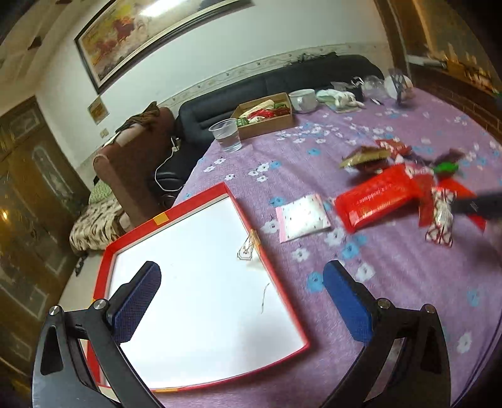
Pushing the brown armchair at <135, 160> over toward the white dotted packet at <303, 217>: right or left, camera view? Return JSON. -> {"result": "right"}
Which way in the image would the brown armchair at <135, 160> need to slide to cover the white mug at <303, 99>, left or right? Return JSON. -> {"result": "right"}
With fake shallow focus locked on the nearest part of the scene, which of the white mug at <303, 99> or the brown armchair at <135, 160> would look softer? Return JSON. -> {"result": "the brown armchair"}
